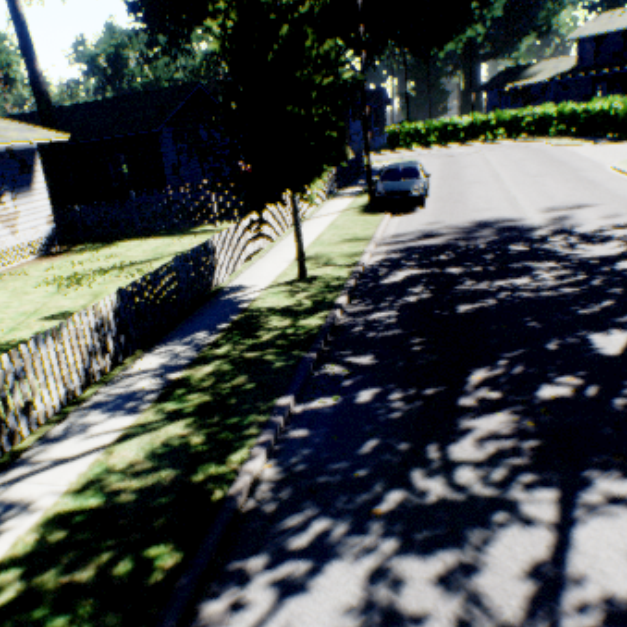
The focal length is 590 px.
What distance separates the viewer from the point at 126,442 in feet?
24.3

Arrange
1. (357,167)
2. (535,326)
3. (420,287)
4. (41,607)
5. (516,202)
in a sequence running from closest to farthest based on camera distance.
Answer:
(41,607) < (535,326) < (420,287) < (516,202) < (357,167)

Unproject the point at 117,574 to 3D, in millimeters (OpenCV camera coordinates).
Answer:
(-1772, 2348, 5089)

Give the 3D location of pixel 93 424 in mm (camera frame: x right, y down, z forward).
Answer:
(-3123, 1575, 7990)

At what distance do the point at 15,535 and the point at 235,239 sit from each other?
11703mm

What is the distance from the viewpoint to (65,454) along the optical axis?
23.8 ft

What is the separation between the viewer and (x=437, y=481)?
632 centimetres

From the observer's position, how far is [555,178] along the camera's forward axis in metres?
27.1

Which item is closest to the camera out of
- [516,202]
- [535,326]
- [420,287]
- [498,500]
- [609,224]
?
[498,500]

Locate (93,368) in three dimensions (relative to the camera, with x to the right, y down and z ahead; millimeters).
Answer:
(-3723, 944, 9540)

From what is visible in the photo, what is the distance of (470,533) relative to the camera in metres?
5.52

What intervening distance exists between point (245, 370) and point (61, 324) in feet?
9.67

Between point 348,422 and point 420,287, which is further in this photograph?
point 420,287

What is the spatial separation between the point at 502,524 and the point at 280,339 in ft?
18.7

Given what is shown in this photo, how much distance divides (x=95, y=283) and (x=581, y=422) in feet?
46.1

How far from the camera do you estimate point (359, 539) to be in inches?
218

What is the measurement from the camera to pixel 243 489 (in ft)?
20.4

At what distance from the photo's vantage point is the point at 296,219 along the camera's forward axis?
14264 mm

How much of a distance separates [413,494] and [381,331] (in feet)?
16.1

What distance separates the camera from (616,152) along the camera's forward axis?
1303 inches

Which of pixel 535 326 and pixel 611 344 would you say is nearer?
pixel 611 344

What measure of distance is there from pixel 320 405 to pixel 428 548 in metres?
3.11

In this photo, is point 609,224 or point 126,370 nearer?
point 126,370
